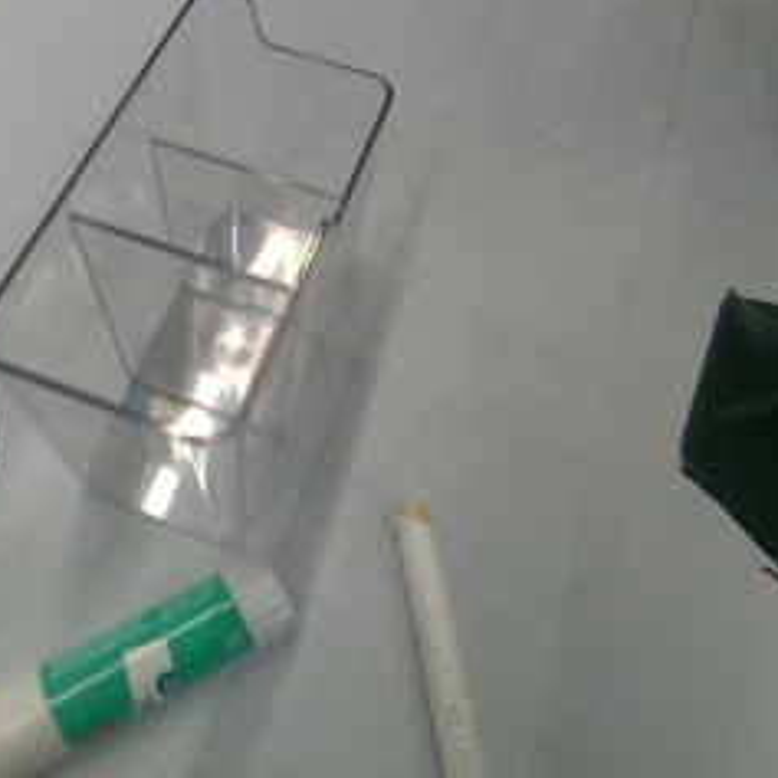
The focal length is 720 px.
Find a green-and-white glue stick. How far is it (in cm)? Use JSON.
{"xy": [47, 713], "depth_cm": 19.0}
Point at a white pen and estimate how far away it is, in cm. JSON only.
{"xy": [431, 622], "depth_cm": 21.7}
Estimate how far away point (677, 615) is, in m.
0.229
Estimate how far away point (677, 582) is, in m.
0.234
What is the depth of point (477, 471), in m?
0.248
